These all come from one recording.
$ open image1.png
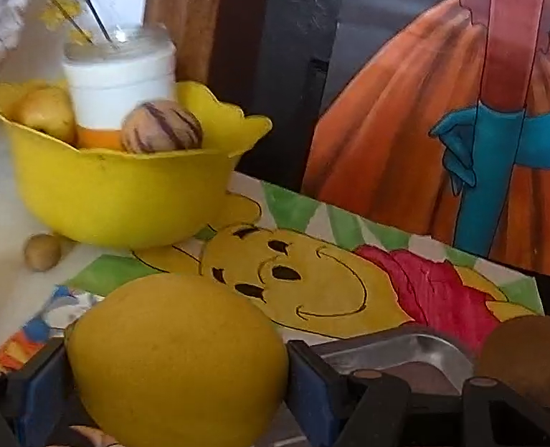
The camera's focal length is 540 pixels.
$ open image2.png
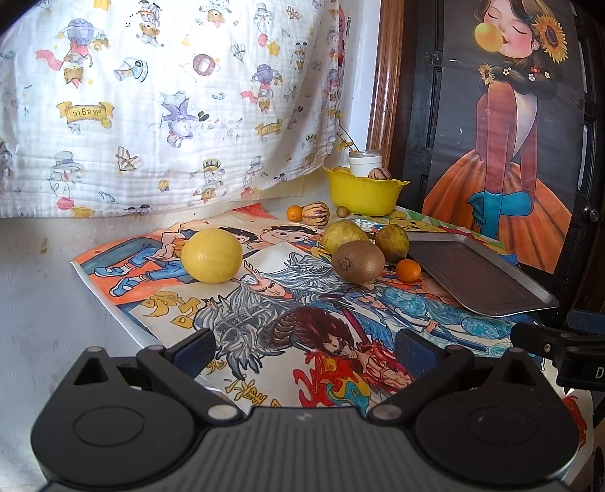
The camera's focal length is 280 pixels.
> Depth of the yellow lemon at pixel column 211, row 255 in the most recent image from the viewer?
around 25.7 centimeters
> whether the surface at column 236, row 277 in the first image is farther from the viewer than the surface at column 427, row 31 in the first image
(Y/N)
N
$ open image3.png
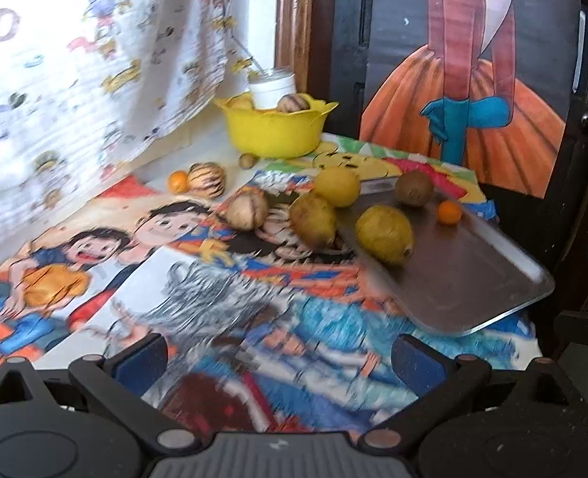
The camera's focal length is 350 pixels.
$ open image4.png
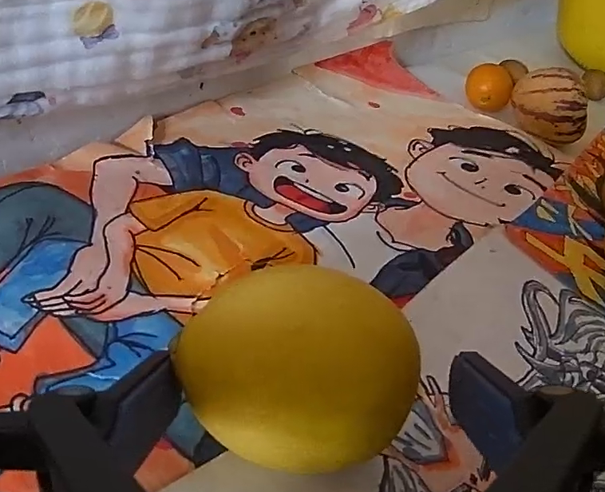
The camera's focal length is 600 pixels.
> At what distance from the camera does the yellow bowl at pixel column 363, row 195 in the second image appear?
around 62.1 centimeters
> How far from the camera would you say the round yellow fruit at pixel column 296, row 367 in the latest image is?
around 13.1 centimeters
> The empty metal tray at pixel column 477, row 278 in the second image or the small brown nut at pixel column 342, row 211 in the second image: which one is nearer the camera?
the empty metal tray
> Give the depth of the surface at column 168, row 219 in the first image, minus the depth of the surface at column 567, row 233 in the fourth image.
10.1 centimeters
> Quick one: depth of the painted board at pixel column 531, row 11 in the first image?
around 62.7 centimeters
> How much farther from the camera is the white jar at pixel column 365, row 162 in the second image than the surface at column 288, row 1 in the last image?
37.0 centimeters
